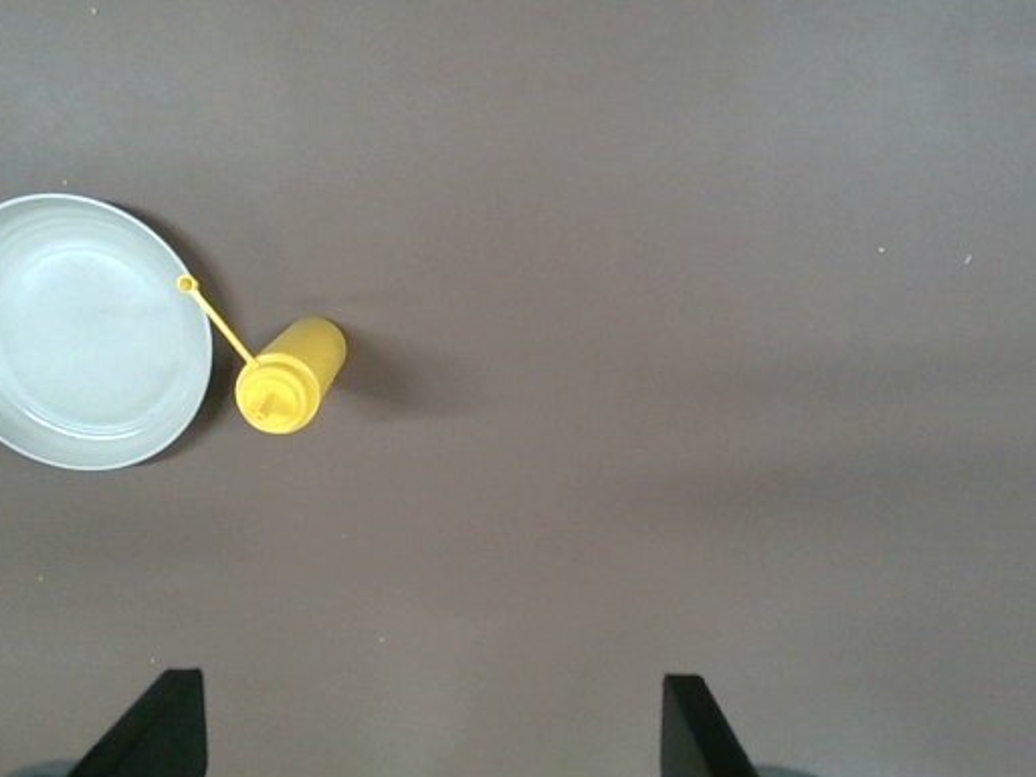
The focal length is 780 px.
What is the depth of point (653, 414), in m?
0.59
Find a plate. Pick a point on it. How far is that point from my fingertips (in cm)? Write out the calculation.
Where the fingertips would meet: pixel (440, 691), depth ~ 16.4 cm
Plate: pixel (71, 344), depth ~ 57.1 cm
Forward = object depth - fingertip depth = 57.1 - 16.4 = 40.7 cm
Right of the fingertips ~ -29.8 cm
Down from the fingertips ~ -10.6 cm
Distance = sqrt(forward**2 + right**2 + down**2) = sqrt(40.7**2 + (-29.8)**2 + (-10.6)**2) = 51.5 cm
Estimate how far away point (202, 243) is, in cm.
55.8
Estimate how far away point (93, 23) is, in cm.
52.0
